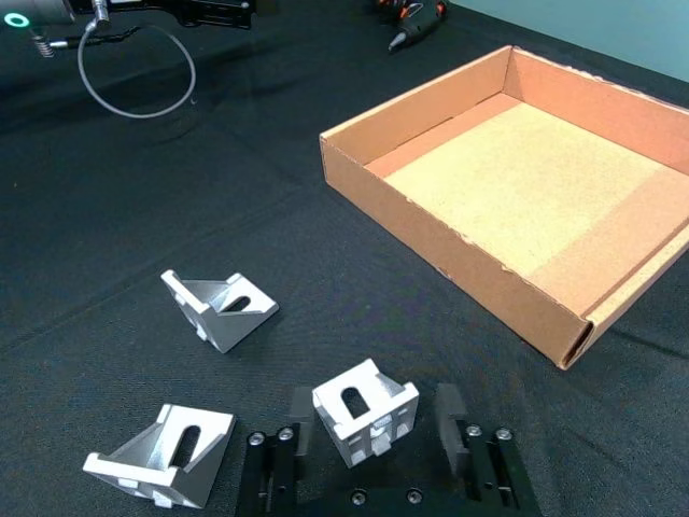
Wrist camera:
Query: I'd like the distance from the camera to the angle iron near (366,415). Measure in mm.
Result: 151 millimeters.
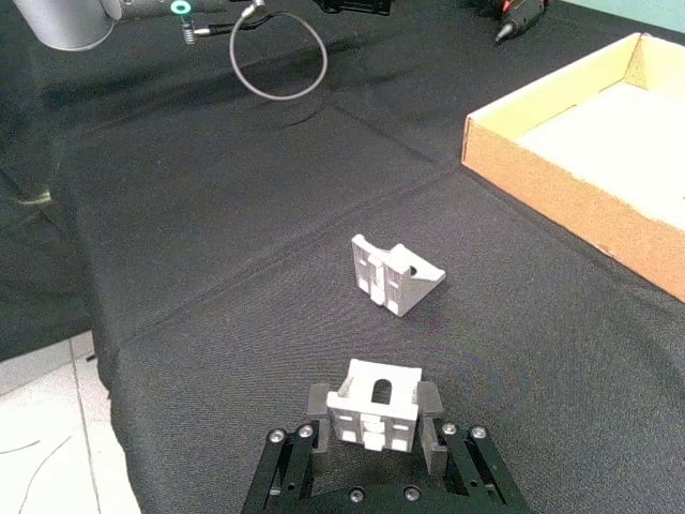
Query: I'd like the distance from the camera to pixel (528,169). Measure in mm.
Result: 269 millimeters.
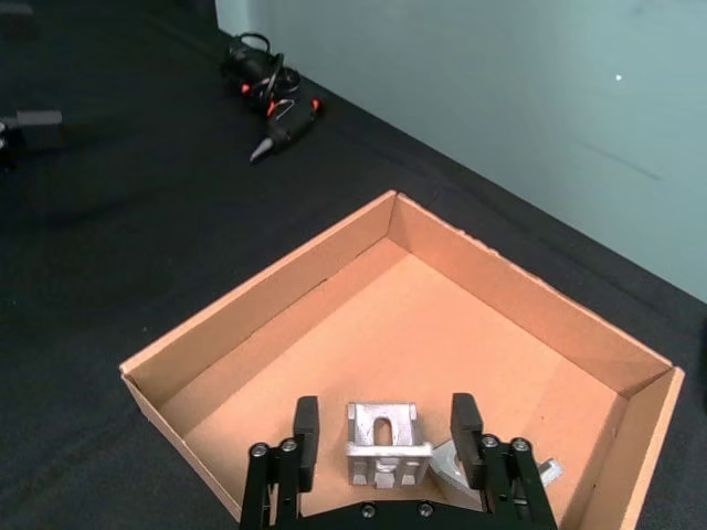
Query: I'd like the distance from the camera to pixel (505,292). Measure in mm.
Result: 281 millimeters.
